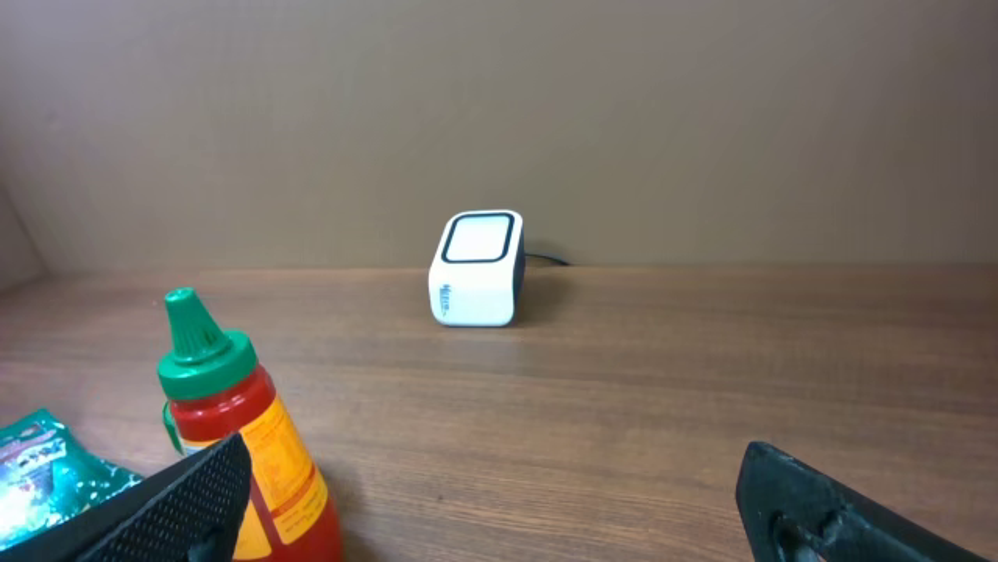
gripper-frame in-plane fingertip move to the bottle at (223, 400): 11.9 cm to the left, 6.8 cm down.
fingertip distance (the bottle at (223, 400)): 17.3 cm.
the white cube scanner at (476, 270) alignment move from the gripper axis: 2.1 cm to the left, 13.3 cm down.
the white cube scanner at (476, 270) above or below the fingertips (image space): Above.
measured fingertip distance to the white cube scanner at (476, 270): 41.8 cm.
